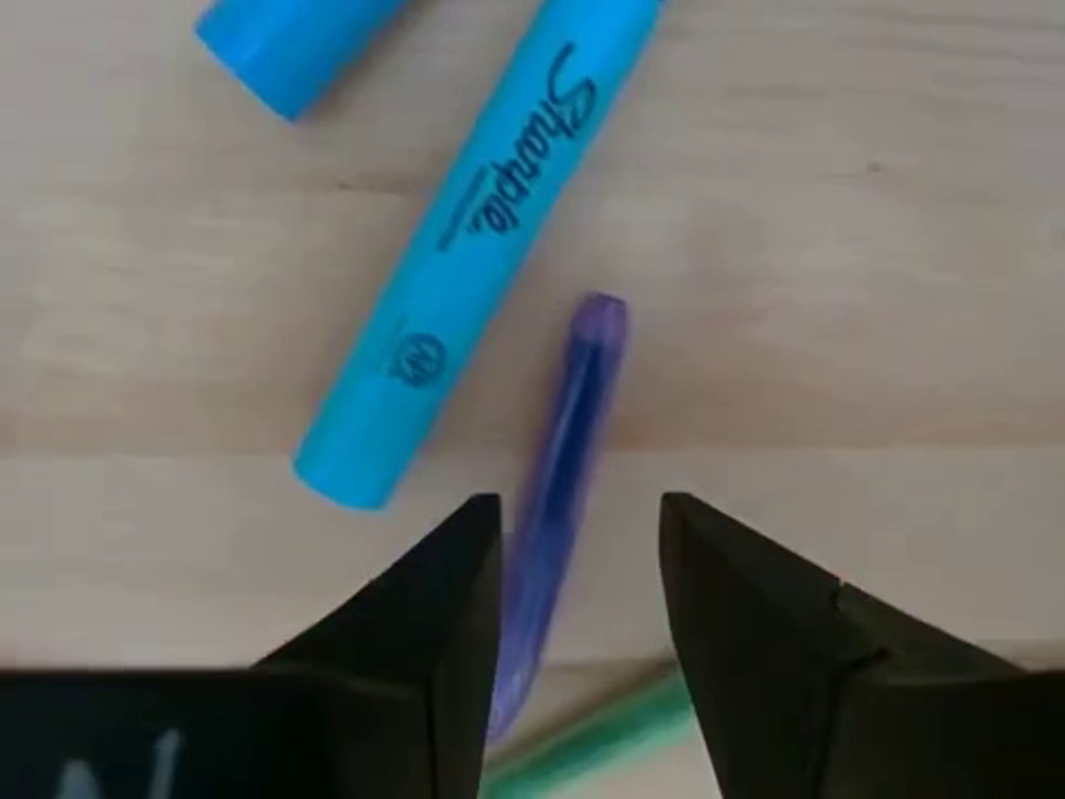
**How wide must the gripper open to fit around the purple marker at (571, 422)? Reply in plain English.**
I'd put it at 1.1 cm.

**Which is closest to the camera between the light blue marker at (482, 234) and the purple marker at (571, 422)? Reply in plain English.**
Should be the light blue marker.

